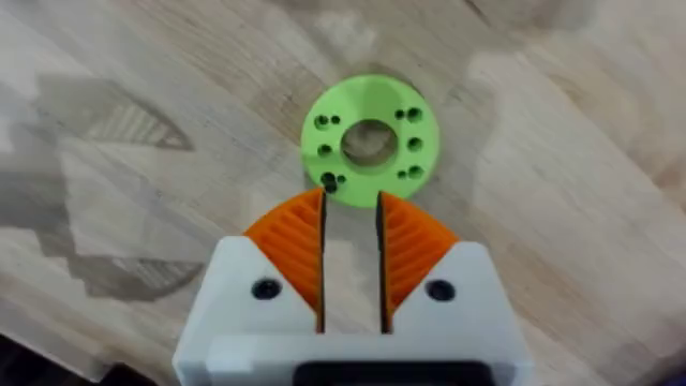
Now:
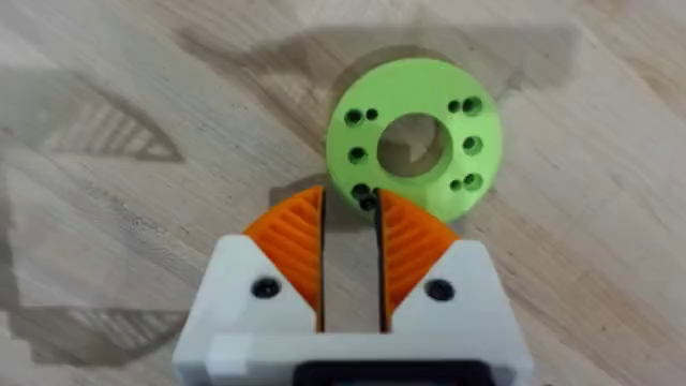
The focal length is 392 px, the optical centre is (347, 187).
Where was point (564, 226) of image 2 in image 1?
[496, 208]
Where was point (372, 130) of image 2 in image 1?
[336, 132]
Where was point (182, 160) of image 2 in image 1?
[192, 148]
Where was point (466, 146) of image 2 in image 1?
[411, 144]
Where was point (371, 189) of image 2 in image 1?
[336, 177]
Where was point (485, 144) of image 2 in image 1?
[424, 144]
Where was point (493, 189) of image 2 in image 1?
[434, 177]
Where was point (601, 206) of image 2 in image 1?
[527, 193]
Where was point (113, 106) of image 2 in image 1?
[138, 107]
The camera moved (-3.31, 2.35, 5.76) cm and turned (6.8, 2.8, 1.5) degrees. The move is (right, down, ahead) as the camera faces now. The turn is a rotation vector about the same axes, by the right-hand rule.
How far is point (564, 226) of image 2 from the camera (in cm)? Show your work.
In image 1: (496, 208)
Lens distortion: small
Without the rotation = (496, 208) rotated by (-6.8, -2.8, -1.5) degrees = (477, 251)
Disparity in x = 477 - 564 = -87 px
Pixels from centre = 477 - 347 = 130 px
Depth = (focal length · move right - pixels from centre · move ahead) / disparity = (392 · (-3.31) - 130 · 5.76) / (-87) = (-1297.52 - 748.8) / (-87) = -2046.32 / (-87) = 23.5 cm
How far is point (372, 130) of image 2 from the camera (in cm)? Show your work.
In image 1: (336, 132)
Lens distortion: small
Without the rotation = (336, 132) rotated by (-6.8, -2.8, -1.5) degrees = (316, 179)
Disparity in x = 316 - 372 = -56 px
Pixels from centre = 316 - 347 = -31 px
Depth = (focal length · move right - pixels from centre · move ahead) / disparity = (392 · (-3.31) - (-31) · 5.76) / (-56) = (-1297.52 - (-178.56)) / (-56) = -1118.96 / (-56) = 20.0 cm
